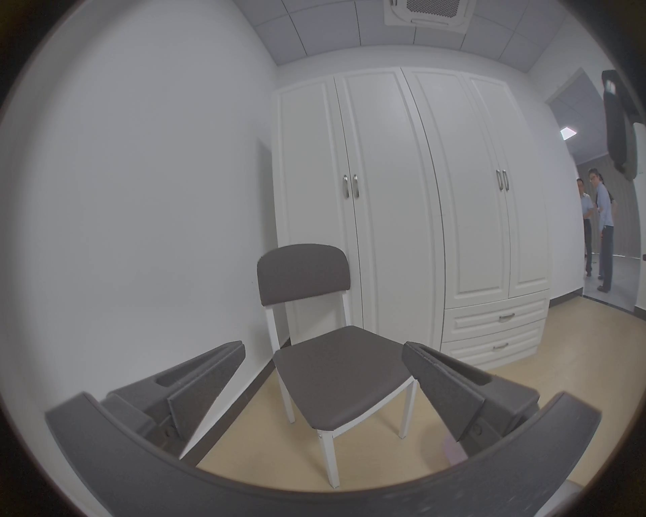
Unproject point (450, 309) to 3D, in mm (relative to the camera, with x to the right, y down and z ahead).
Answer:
(608, 236, 699)

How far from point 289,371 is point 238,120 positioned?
1338 millimetres

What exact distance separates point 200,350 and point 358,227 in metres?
0.849

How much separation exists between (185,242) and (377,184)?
32.93 inches

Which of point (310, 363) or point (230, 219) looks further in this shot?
point (230, 219)

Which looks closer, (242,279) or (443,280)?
(443,280)

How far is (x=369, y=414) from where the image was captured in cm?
34.0

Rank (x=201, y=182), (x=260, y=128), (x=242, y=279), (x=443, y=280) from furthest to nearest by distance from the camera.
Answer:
1. (x=260, y=128)
2. (x=242, y=279)
3. (x=443, y=280)
4. (x=201, y=182)

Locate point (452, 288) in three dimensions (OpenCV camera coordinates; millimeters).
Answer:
(604, 134, 691)

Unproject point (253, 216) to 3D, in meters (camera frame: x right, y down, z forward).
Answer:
(-0.429, -0.268, 1.029)

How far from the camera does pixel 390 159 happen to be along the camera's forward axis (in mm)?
702

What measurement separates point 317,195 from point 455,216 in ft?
2.135

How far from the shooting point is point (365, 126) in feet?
2.321

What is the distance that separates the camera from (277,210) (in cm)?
85.0

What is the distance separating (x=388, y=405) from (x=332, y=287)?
0.666 metres

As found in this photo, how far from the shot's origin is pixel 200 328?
0.583m

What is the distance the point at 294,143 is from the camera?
79.6 centimetres

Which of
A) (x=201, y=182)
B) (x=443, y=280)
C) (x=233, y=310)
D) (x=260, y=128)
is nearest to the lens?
(x=201, y=182)

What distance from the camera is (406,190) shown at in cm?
70.3

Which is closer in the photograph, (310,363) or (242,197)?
(310,363)

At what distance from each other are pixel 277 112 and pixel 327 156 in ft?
1.470

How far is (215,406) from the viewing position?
1.762 feet

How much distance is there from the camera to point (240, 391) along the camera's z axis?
70.9 centimetres
